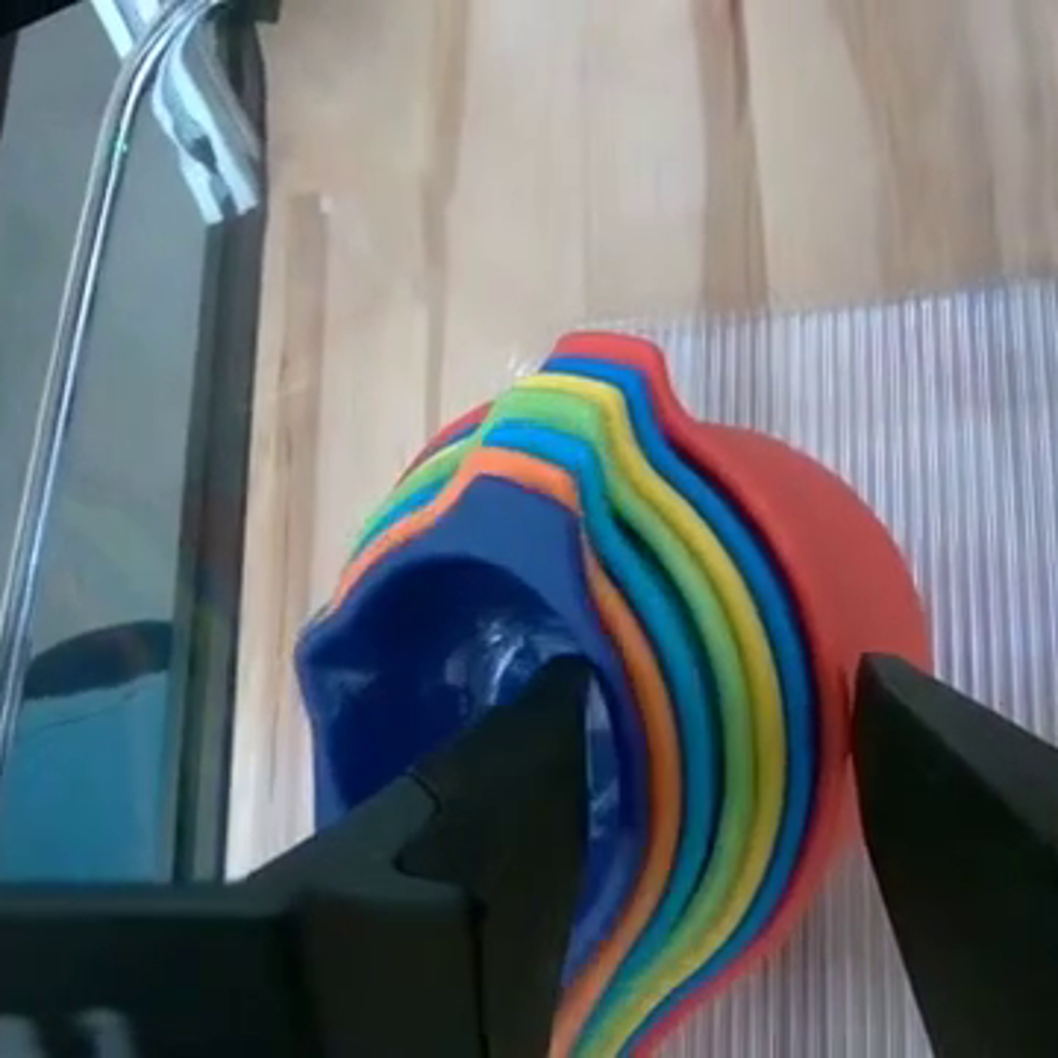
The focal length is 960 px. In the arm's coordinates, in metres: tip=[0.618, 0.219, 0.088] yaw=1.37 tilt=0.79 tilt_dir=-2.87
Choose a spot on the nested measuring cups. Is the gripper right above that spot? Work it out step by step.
Nested measuring cups: at (624, 648)
Where the gripper would land: (728, 698)
Gap right in the picture ≈ -0.007 m
Gap up in the picture ≈ 0.004 m
Picture right, in the arm's axes = (cos(yaw), sin(yaw)) = (cos(1.37), sin(1.37)) = (0.199, 0.980)
Picture up, in the arm's axes = (-sin(yaw), cos(yaw)) = (-0.980, 0.199)
Move = gap right × picture right + gap up × picture up = -0.007 × (0.199, 0.980) + 0.004 × (-0.980, 0.199) = (-0.005, -0.006) m
Target = tip + move = (0.618, 0.219) + (-0.005, -0.006) = (0.613, 0.213) m
Length of the move = √((-0.005)² + (-0.006)²) = 0.008 m
Lined up (within 0.02 m)? 0.008 < 0.02, so yes
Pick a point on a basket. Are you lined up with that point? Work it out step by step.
Basket: at (1009, 383)
Where the gripper would land: (728, 698)
Gap right in the picture ≈ 0.032 m
Gap up in the picture ≈ 0.069 m
Picture right, in the arm's axes = (cos(yaw), sin(yaw)) = (cos(1.37), sin(1.37)) = (0.199, 0.980)
Picture up, in the arm's axes = (-sin(yaw), cos(yaw)) = (-0.980, 0.199)
Move = gap right × picture right + gap up × picture up = 0.032 × (0.199, 0.980) + 0.069 × (-0.980, 0.199) = (-0.061, 0.045) m
Target = tip + move = (0.618, 0.219) + (-0.061, 0.045) = (0.557, 0.264) m
Length of the move = √((-0.061)² + 0.045²) = 0.076 m
Lined up (within 0.02 m)? 0.076 ≥ 0.02, so no
